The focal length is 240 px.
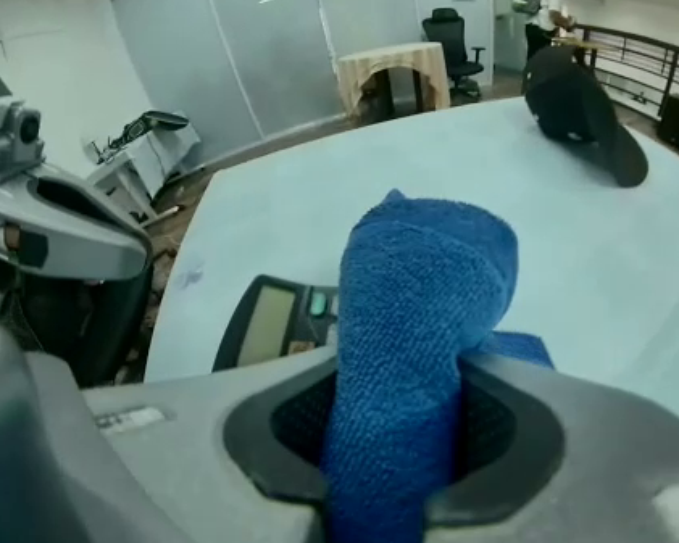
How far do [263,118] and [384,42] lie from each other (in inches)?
64.67

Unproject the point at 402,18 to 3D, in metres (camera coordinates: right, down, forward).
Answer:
(0.524, -2.713, 1.707)

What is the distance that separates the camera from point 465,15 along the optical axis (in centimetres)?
160.8

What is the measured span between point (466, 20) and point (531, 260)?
3.52m

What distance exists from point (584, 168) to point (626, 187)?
5.9cm

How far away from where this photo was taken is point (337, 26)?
1.79 metres

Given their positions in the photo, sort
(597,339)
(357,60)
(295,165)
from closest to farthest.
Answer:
(597,339)
(295,165)
(357,60)

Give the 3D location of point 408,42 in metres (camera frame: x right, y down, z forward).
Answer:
(0.652, -2.559, 1.917)

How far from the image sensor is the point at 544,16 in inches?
37.60

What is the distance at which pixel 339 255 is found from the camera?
0.740ft

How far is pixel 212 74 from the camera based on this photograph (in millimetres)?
2051

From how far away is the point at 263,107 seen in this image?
2403mm

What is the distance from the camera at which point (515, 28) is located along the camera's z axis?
1.82 m

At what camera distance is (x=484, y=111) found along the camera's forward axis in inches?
13.07

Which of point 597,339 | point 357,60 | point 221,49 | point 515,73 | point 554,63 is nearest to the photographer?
point 597,339

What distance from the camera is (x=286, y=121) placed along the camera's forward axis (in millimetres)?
2572

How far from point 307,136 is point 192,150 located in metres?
1.46

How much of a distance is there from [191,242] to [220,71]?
9.478 ft

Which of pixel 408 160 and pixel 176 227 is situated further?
pixel 176 227

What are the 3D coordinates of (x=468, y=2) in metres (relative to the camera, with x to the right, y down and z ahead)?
(1.318, -3.091, 1.478)

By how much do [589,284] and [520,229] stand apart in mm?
77

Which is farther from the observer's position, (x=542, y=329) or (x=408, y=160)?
(x=408, y=160)
